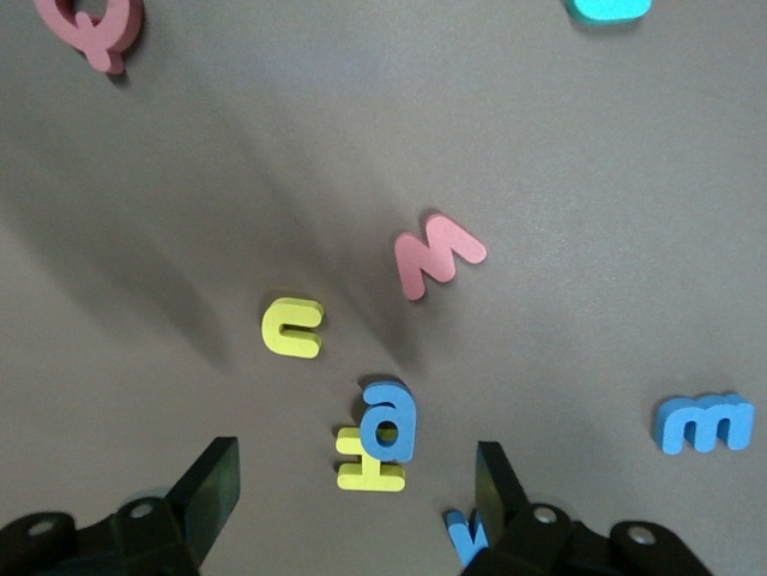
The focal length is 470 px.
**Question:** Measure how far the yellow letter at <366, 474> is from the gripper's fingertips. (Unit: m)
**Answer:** 0.054

